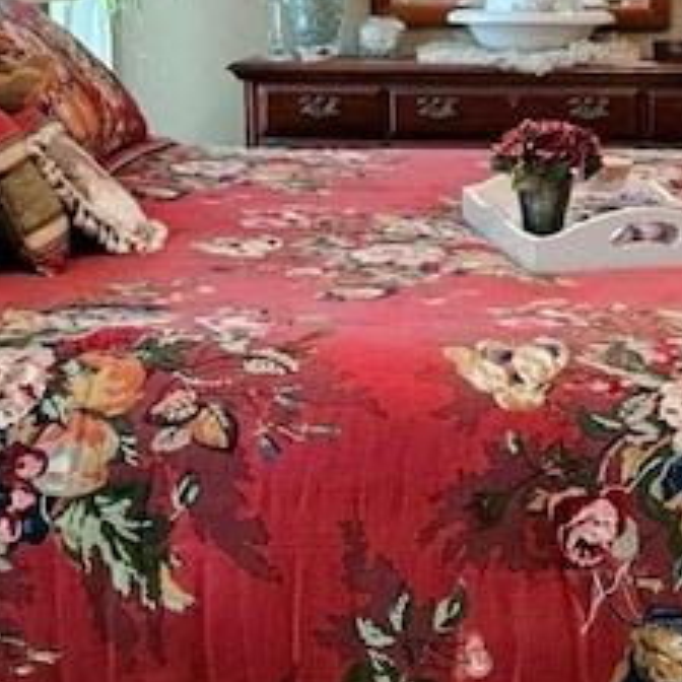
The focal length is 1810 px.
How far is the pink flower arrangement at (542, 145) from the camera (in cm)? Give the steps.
Opposite edges: (495, 148), (603, 158)
Real span ~ 15.0 cm
Apparent span = sqrt((603 - 495)**2 + (158 - 148)**2) = 108 px
Distance = focal length * real span / apparent span = 1810 * 15.0 / 108 = 251.4 cm
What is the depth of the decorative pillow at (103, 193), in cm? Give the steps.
Opposite edges: (31, 133), (156, 252)
Real span ~ 23.7 cm
Apparent span = sqrt((156 - 31)**2 + (252 - 133)**2) = 173 px
Distance = focal length * real span / apparent span = 1810 * 23.7 / 173 = 248.0 cm
